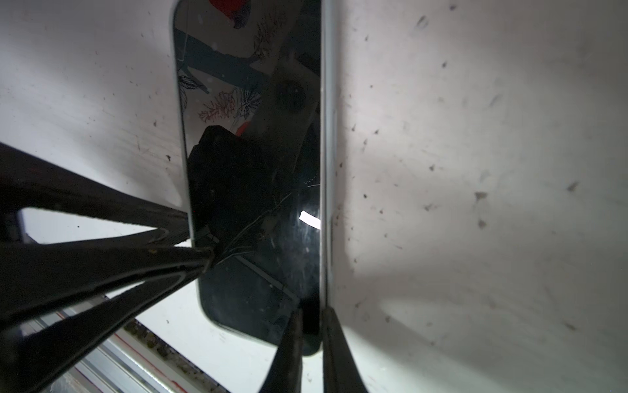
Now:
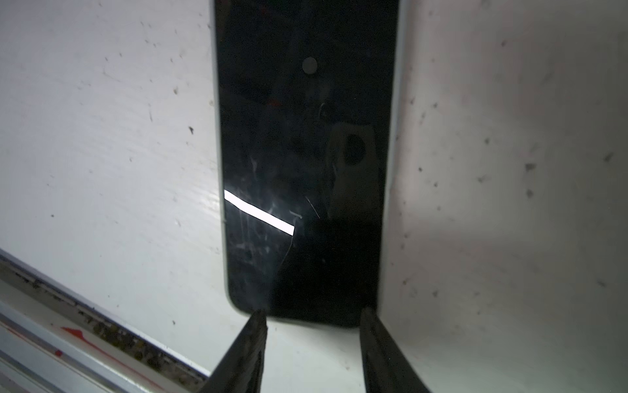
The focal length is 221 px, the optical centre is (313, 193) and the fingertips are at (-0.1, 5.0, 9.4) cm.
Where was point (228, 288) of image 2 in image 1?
[200, 298]
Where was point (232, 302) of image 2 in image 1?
[204, 311]
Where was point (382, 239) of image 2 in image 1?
[327, 264]
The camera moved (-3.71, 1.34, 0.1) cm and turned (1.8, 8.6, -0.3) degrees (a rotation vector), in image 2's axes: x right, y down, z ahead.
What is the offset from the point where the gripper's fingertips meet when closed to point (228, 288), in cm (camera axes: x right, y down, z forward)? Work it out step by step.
Match in image 1: (200, 298)
Lens distortion: small
Corrected for the turn = (200, 298) rotated by (-1.8, -8.6, 0.3) degrees = (151, 317)
Shift in x = 151 - 228 = -77 px
Pixels from centre = 151 - 313 = -162 px
Depth = (focal length · move right - pixels from centre · move ahead) / shift = (221 · (-3.71) - (-162) · 0.1) / (-77) = (-819.91 - (-16.2)) / (-77) = -803.71 / (-77) = 10.4 cm
Right of the camera ≈ -4.0 cm
Down from the camera ≈ 4.2 cm
From the fingertips = (right, down, depth) - fingertips = (-4.0, 4.2, 10.4) - (-0.1, 5.0, 9.4) = (-3.9, -0.8, 1.0) cm
Between the fingers? maybe
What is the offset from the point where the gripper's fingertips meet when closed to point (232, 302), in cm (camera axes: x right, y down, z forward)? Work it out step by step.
Match in image 1: (204, 311)
Lens distortion: small
Corrected for the turn = (204, 311) rotated by (-1.8, -8.6, 0.3) degrees = (156, 331)
Shift in x = 156 - 232 = -76 px
Pixels from centre = 156 - 313 = -157 px
Depth = (focal length · move right - pixels from centre · move ahead) / shift = (221 · (-3.71) - (-157) · 0.1) / (-76) = (-819.91 - (-15.7)) / (-76) = -804.21 / (-76) = 10.6 cm
Right of the camera ≈ -3.9 cm
Down from the camera ≈ 4.9 cm
From the fingertips = (right, down, depth) - fingertips = (-3.9, 4.9, 10.6) - (-0.1, 5.0, 9.4) = (-3.8, -0.1, 1.2) cm
Between the fingers? maybe
